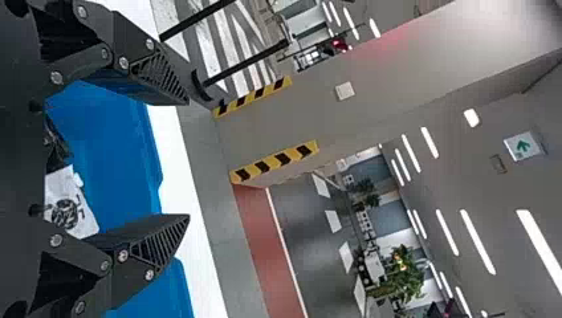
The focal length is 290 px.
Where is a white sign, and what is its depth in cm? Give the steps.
Location: (524, 147)
Edges: (519, 134), (527, 158)
Apparent size = sqrt((527 - 519)**2 + (158 - 134)**2) = 25 px
True size ~ 23.5 cm
Depth = focal length * true size / apparent size = 290 * 23.5 / 25 = 272.6 cm
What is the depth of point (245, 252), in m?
2.243
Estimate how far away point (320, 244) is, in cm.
490.9
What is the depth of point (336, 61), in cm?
239.8
